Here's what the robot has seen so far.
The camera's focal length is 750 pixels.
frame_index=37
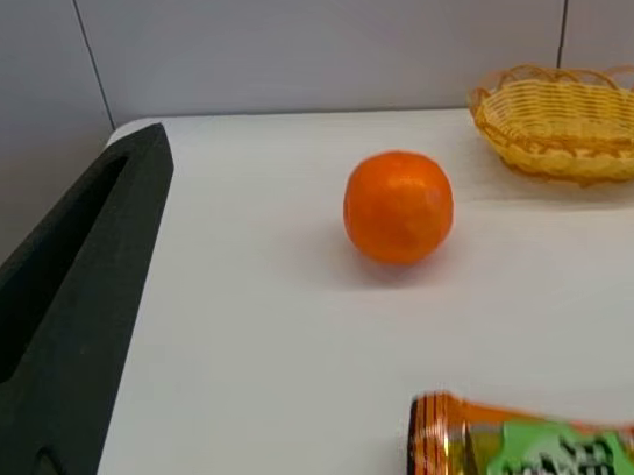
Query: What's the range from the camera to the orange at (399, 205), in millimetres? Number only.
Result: 488
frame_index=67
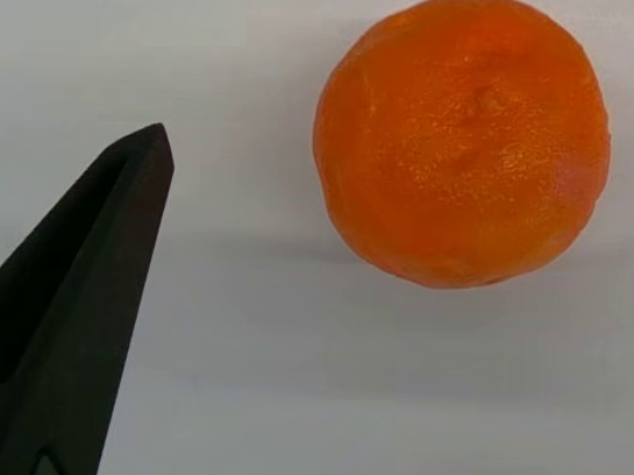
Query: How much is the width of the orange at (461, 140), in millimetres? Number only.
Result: 69
